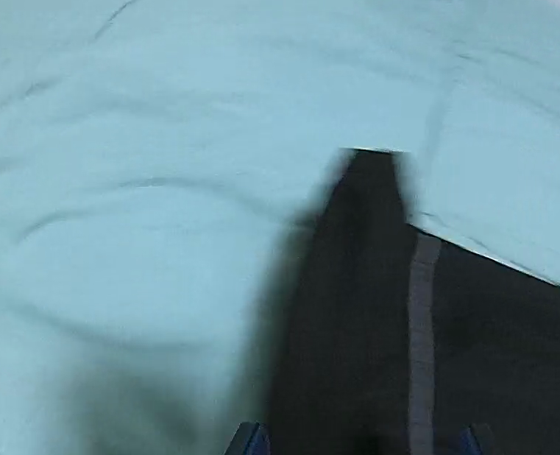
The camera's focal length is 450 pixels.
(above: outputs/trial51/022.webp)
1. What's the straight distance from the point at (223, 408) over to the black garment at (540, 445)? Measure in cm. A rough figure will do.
approx. 19 cm
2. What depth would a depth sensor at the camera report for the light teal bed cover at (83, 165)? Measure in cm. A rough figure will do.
approx. 34 cm
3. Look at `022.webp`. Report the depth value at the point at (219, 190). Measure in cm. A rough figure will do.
approx. 35 cm
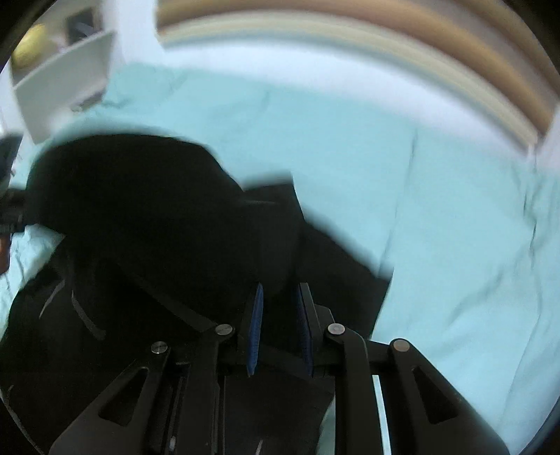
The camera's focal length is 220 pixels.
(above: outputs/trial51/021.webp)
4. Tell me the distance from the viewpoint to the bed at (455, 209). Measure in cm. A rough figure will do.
approx. 35 cm
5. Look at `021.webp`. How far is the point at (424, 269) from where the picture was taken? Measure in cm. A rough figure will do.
approx. 31 cm
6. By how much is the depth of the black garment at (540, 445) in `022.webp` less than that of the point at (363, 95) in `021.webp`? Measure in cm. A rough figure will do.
32 cm
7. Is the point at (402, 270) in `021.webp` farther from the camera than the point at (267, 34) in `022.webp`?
no
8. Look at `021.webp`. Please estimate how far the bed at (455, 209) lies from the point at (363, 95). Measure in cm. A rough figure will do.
approx. 43 cm
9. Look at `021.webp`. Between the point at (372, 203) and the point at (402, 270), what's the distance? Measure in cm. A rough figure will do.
approx. 14 cm
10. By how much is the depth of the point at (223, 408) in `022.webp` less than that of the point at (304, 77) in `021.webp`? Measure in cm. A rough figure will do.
30 cm
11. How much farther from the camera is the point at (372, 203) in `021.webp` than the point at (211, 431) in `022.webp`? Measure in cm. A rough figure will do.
15 cm
